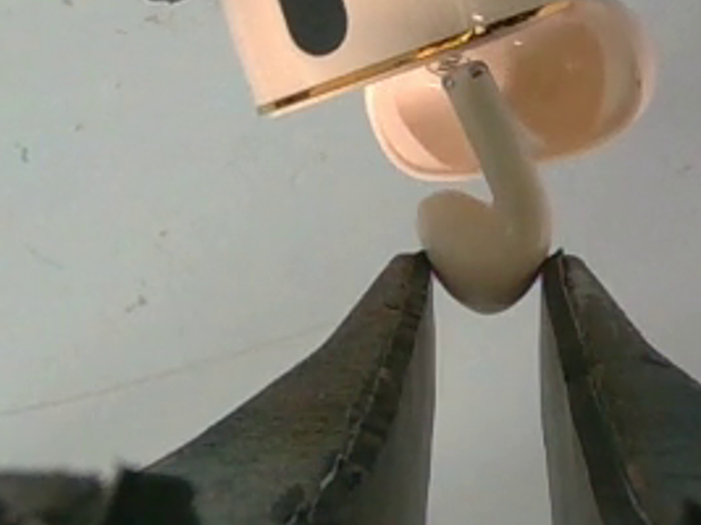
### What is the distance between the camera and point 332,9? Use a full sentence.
The depth of point 332,9 is 0.140 metres.

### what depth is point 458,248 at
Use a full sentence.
Point 458,248 is at a depth of 0.138 metres.

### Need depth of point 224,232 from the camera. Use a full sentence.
Point 224,232 appears at a camera distance of 0.410 metres.

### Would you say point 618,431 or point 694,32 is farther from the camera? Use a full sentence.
From the camera's viewpoint, the farther of point 618,431 and point 694,32 is point 694,32.

